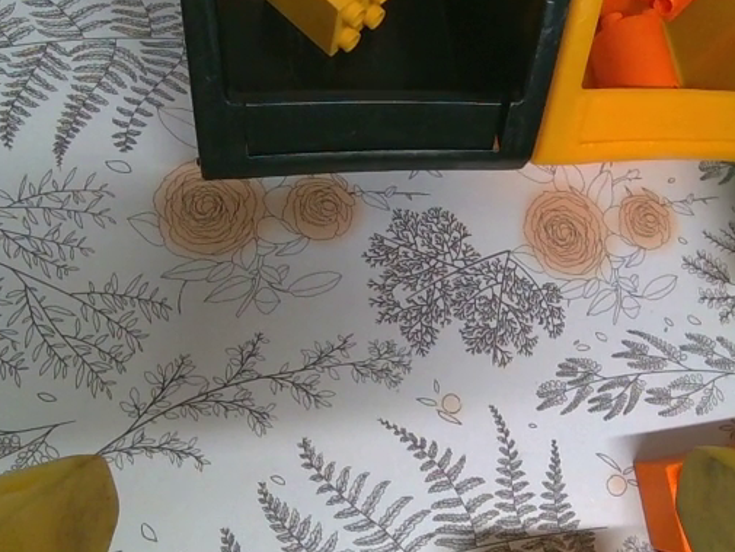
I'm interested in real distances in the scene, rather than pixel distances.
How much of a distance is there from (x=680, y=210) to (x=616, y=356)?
8.1cm

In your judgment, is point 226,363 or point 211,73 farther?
point 226,363

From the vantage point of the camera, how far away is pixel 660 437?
226 millimetres

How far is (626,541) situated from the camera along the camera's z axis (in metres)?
0.212

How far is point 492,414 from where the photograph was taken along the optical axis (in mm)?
215

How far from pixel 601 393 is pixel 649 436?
26mm

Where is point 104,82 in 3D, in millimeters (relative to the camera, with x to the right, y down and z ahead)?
(-101, -74, 219)

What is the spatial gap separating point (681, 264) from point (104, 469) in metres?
0.245

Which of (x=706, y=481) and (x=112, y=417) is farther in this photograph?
(x=112, y=417)

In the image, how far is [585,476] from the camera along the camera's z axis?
21.6cm

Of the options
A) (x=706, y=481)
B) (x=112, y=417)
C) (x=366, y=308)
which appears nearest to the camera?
(x=706, y=481)

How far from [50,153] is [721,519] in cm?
22.5

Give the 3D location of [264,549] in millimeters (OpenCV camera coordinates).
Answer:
(-34, 90, 188)

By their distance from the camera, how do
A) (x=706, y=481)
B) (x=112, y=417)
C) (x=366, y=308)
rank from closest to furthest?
(x=706, y=481), (x=112, y=417), (x=366, y=308)

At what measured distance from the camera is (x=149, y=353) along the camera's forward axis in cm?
19.7

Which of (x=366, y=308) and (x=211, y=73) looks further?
(x=366, y=308)

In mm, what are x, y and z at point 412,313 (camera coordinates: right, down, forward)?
(18, 15, 219)

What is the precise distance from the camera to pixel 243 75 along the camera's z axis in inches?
8.95

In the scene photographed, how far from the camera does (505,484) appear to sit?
209 mm

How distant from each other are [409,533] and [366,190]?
0.129 meters

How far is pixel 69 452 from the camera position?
0.604 ft

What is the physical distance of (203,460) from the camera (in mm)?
191

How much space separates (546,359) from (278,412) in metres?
0.107
